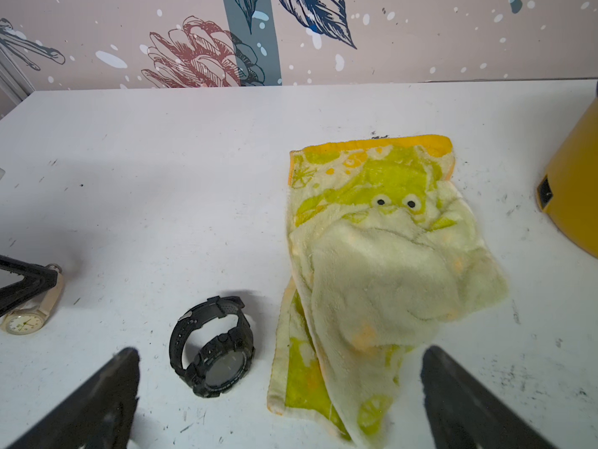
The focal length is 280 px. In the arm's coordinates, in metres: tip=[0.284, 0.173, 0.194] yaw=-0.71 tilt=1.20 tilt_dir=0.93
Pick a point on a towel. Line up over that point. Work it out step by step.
Towel: pixel (394, 266)
Where the gripper would land: (315, 426)
Offset right in the picture ≈ 0.088 m
Offset up in the picture ≈ 0.119 m
Picture right, in the arm's axes = (cos(yaw), sin(yaw)) = (cos(-0.71), sin(-0.71)) = (0.758, -0.652)
Picture up, in the arm's axes = (-sin(yaw), cos(yaw)) = (0.652, 0.758)
Move = offset right × picture right + offset up × picture up = 0.088 × (0.758, -0.652) + 0.119 × (0.652, 0.758) = (0.144, 0.033) m
New position = tip + move = (0.284, 0.173) + (0.144, 0.033) = (0.428, 0.206) m
Length of the move = √(0.144² + 0.033²) = 0.148 m
Lined up already (within 0.02 m)? 0.148 ≥ 0.02, so no
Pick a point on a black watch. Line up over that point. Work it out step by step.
Black watch: pixel (219, 366)
Where the gripper would land: (315, 426)
Offset right in the picture ≈ -0.073 m
Offset up in the picture ≈ 0.032 m
Picture right, in the arm's axes = (cos(yaw), sin(yaw)) = (cos(-0.71), sin(-0.71)) = (0.758, -0.652)
Picture up, in the arm's axes = (-sin(yaw), cos(yaw)) = (0.652, 0.758)
Move = offset right × picture right + offset up × picture up = -0.073 × (0.758, -0.652) + 0.032 × (0.652, 0.758) = (-0.034, 0.072) m
New position = tip + move = (0.284, 0.173) + (-0.034, 0.072) = (0.250, 0.245) m
Length of the move = √((-0.034)² + 0.072²) = 0.080 m
Lined up already (within 0.02 m)? 0.080 ≥ 0.02, so no
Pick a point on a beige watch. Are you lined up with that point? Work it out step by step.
Beige watch: pixel (22, 321)
Where the gripper would land: (315, 426)
Offset right in the picture ≈ -0.299 m
Offset up in the picture ≈ 0.079 m
Picture right, in the arm's axes = (cos(yaw), sin(yaw)) = (cos(-0.71), sin(-0.71)) = (0.758, -0.652)
Picture up, in the arm's axes = (-sin(yaw), cos(yaw)) = (0.652, 0.758)
Move = offset right × picture right + offset up × picture up = -0.299 × (0.758, -0.652) + 0.079 × (0.652, 0.758) = (-0.175, 0.255) m
New position = tip + move = (0.284, 0.173) + (-0.175, 0.255) = (0.109, 0.428) m
Length of the move = √((-0.175)² + 0.255²) = 0.309 m
Lined up (within 0.02 m)? 0.309 ≥ 0.02, so no
